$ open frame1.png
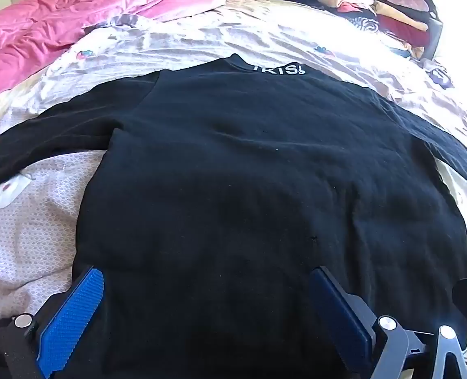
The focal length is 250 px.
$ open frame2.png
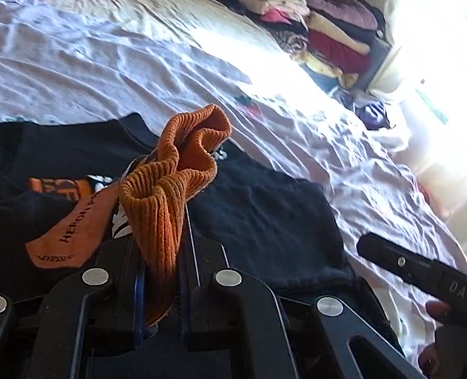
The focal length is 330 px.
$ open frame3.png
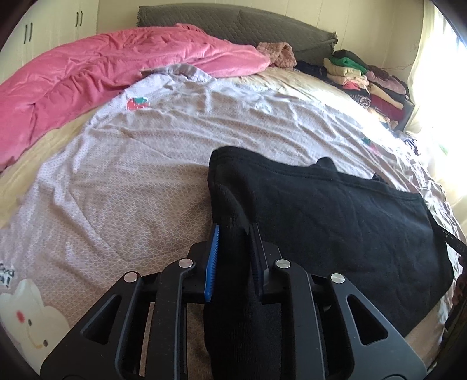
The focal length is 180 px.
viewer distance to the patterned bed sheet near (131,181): 6.7 inches
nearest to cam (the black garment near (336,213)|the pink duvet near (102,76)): the black garment
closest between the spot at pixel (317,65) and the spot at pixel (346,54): the spot at pixel (346,54)
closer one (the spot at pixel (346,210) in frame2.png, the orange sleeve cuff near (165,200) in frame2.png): the orange sleeve cuff near (165,200) in frame2.png
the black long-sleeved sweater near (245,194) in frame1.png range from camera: 8.3 inches
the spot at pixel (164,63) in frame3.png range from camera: 18.3 inches
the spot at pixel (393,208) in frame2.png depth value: 24.3 inches
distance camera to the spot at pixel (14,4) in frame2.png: 17.3 inches
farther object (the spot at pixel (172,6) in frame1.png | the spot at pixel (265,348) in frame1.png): the spot at pixel (172,6) in frame1.png
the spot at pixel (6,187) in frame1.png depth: 7.7 inches
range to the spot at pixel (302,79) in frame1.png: 14.7 inches
